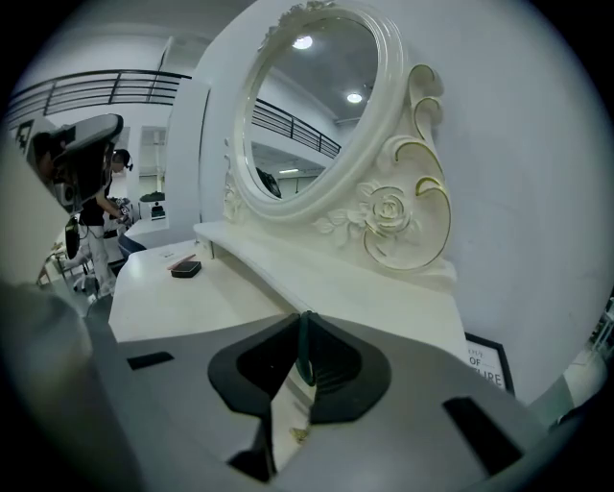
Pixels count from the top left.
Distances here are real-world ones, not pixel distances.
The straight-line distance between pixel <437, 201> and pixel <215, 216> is 0.92 metres.
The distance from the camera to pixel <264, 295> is 0.28 metres.
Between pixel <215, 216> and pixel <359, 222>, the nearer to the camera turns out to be pixel <359, 222>.
